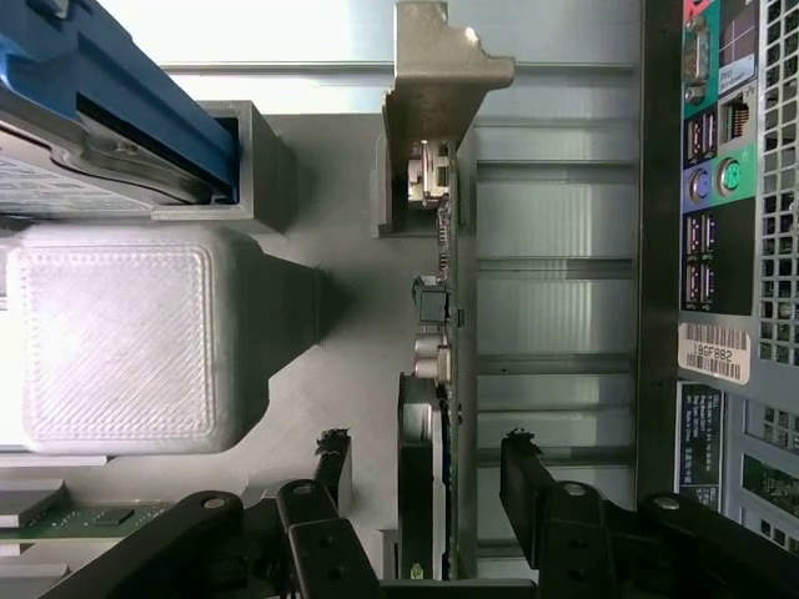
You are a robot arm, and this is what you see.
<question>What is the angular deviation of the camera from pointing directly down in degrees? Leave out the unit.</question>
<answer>3</answer>
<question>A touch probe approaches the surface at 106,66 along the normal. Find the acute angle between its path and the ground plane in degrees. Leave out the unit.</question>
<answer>1</answer>
